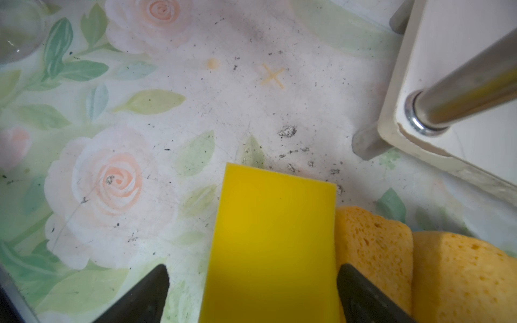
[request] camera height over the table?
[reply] around 16.5cm
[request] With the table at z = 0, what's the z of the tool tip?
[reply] around 6.3cm
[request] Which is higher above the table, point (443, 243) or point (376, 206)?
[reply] point (443, 243)
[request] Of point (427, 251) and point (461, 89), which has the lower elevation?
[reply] point (427, 251)
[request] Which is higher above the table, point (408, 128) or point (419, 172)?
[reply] point (408, 128)
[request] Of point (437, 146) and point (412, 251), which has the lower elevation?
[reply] point (412, 251)
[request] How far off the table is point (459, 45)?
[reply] around 6.6cm
